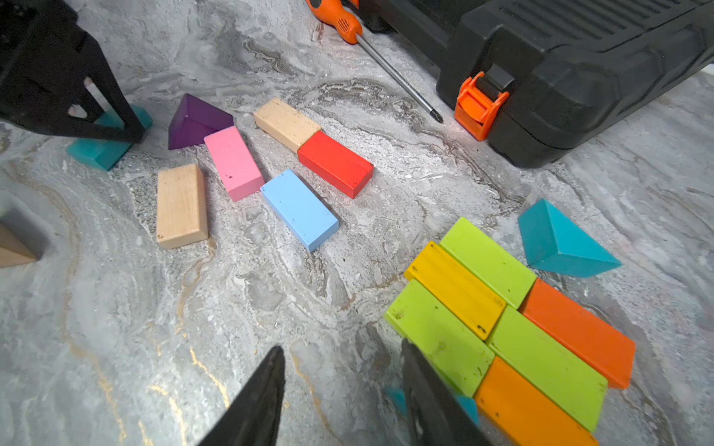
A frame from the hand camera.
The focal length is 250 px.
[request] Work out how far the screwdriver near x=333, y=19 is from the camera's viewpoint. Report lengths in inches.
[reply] around 12.0in
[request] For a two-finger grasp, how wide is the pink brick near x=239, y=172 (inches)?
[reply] around 1.1in
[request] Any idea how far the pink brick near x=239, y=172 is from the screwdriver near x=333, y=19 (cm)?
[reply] around 23.1cm
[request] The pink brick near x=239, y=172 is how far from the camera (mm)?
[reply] around 197mm
